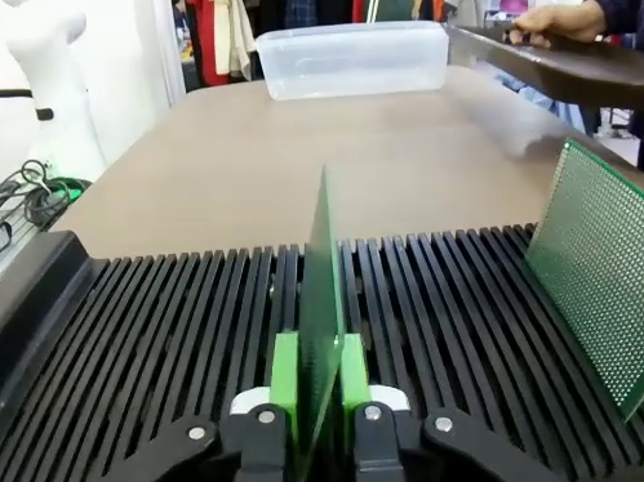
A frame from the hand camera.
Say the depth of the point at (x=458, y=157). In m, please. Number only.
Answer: 0.451
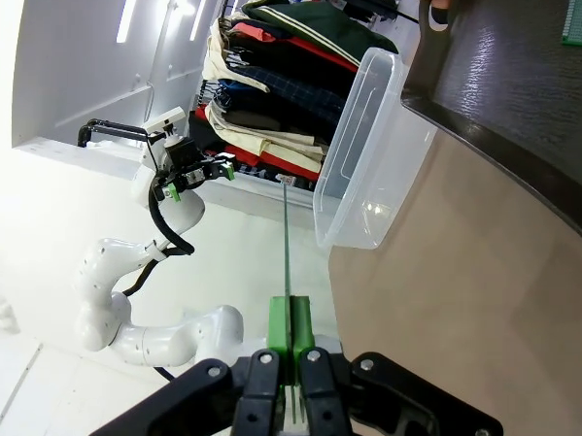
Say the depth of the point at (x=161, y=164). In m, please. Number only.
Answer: 0.631
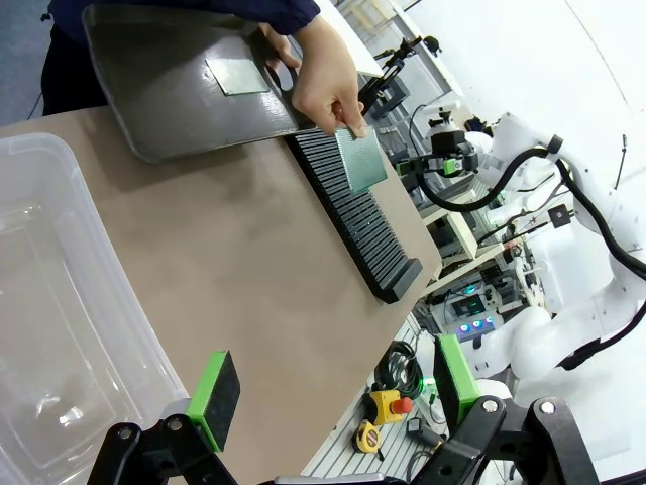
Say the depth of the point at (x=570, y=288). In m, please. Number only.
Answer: 2.924
